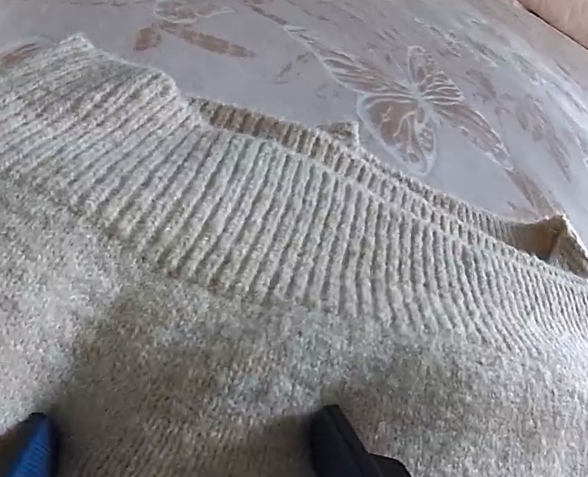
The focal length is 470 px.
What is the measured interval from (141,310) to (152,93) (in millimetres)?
77

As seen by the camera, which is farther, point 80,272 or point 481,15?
point 481,15

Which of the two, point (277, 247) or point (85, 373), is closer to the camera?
point (85, 373)

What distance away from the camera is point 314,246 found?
0.466ft

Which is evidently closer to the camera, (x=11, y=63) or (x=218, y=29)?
(x=11, y=63)

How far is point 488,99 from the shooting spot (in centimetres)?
35.7

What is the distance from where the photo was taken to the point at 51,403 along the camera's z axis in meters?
0.093

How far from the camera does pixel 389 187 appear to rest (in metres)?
0.172

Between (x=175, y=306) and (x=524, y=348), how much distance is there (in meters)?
0.123

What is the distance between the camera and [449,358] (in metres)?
0.137

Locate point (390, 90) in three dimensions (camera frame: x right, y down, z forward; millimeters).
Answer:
(63, -92, 282)

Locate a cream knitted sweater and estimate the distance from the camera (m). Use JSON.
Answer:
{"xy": [184, 348], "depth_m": 0.110}

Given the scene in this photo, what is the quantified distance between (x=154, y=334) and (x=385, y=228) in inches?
3.36

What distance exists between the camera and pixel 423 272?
6.10 inches

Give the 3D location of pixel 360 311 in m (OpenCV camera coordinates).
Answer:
(0.020, 0.021, 0.136)

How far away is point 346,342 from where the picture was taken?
0.419 feet

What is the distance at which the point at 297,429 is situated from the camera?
107mm

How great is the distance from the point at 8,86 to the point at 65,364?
90 millimetres
